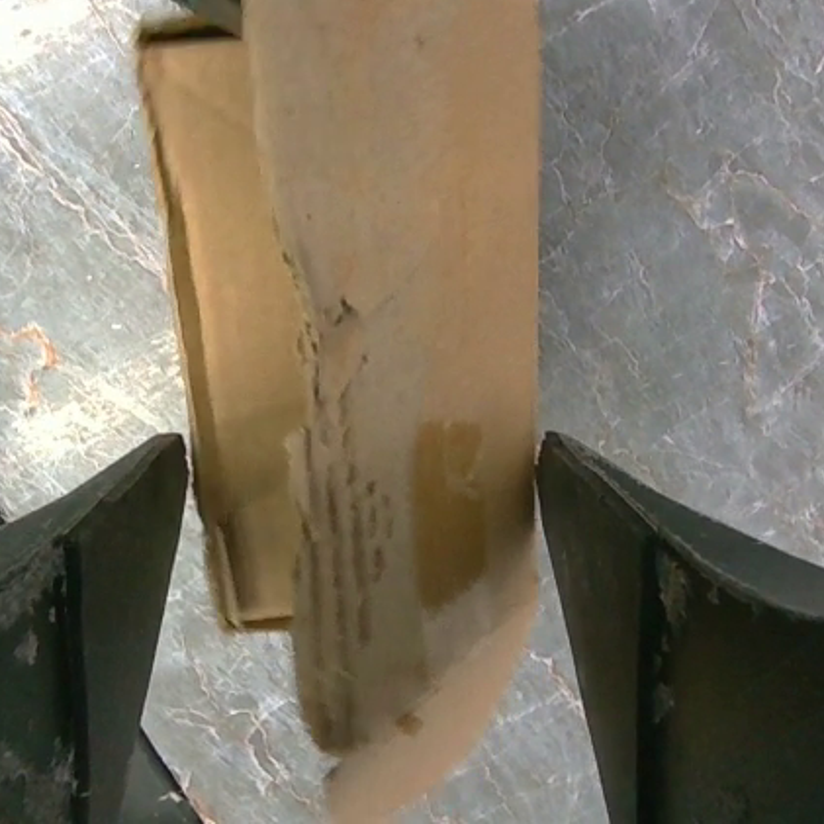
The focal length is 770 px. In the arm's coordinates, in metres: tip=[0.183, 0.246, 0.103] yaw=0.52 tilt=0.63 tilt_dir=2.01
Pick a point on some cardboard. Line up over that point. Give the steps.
Cardboard: pixel (345, 149)
Going straight down, the gripper lands at: (358, 449)
Gap right in the image ≈ -0.003 m
Gap up in the image ≈ 0.056 m
Image right, in the arm's axes = (cos(yaw), sin(yaw)) = (cos(0.52), sin(0.52)) = (0.868, 0.497)
Image up, in the arm's axes = (-sin(yaw), cos(yaw)) = (-0.497, 0.868)
Move = gap right × image right + gap up × image up = -0.003 × (0.868, 0.497) + 0.056 × (-0.497, 0.868) = (-0.030, 0.047) m
Goal = tip + move = (0.183, 0.246) + (-0.030, 0.047) = (0.153, 0.293) m
Length of the move = √((-0.030)² + 0.047²) = 0.056 m
Lined up already (within 0.02 m)? 0.056 ≥ 0.02, so no
